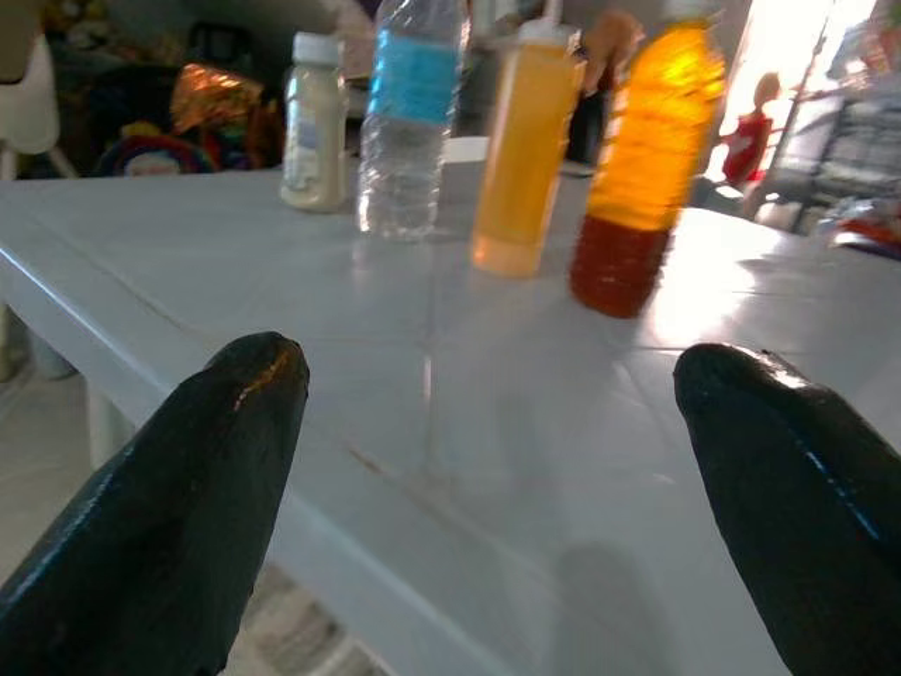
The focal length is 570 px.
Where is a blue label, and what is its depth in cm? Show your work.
Location: (417, 73)
Opposite edges: (375, 71), (457, 85)
Span in the image = √((457 − 375)² + (85 − 71)²) = 83 px
Physical span ≈ 5.8 cm
Depth = focal length × physical span ÷ span in the image = 570 × 5.8 ÷ 83 = 39.8 cm
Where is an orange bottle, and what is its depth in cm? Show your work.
Location: (665, 109)
Opposite edges: (606, 141), (696, 169)
Span in the image = √((696 − 606)² + (169 − 141)²) = 94 px
Physical span ≈ 5.6 cm
Depth = focal length × physical span ÷ span in the image = 570 × 5.6 ÷ 94 = 34.0 cm
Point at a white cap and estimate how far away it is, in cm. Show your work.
Location: (314, 48)
Opposite edges: (292, 46), (342, 51)
Span in the image = √((342 − 292)² + (51 − 46)²) = 50 px
Physical span ≈ 3.8 cm
Depth = focal length × physical span ÷ span in the image = 570 × 3.8 ÷ 50 = 43.3 cm
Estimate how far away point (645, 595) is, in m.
0.174
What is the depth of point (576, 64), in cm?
35.2
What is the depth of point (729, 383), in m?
0.086
